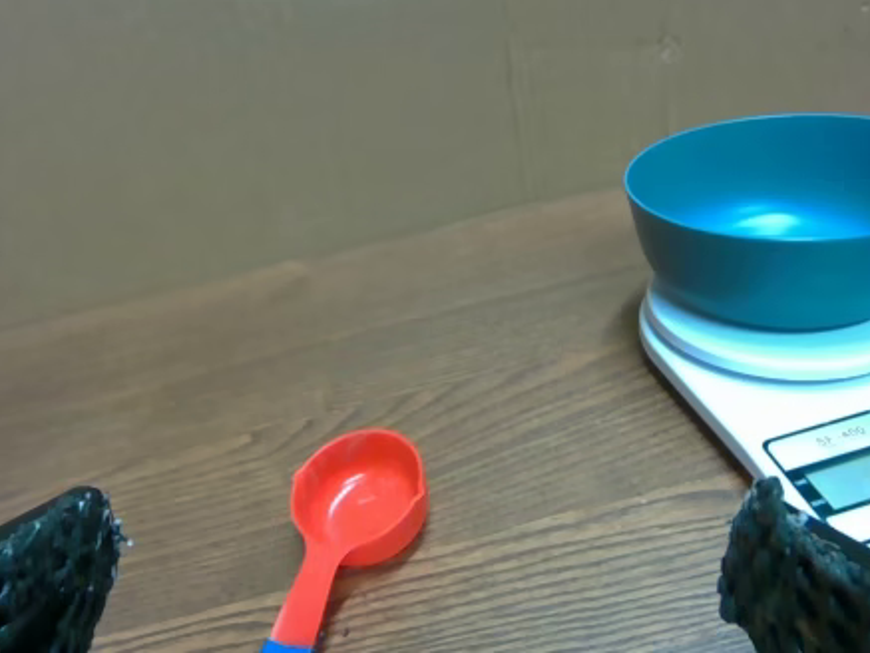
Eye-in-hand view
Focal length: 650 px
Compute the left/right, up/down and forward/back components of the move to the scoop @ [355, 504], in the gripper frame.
left 1.5 in, then down 6.2 in, then forward 6.6 in
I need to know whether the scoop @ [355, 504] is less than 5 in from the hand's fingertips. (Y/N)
N
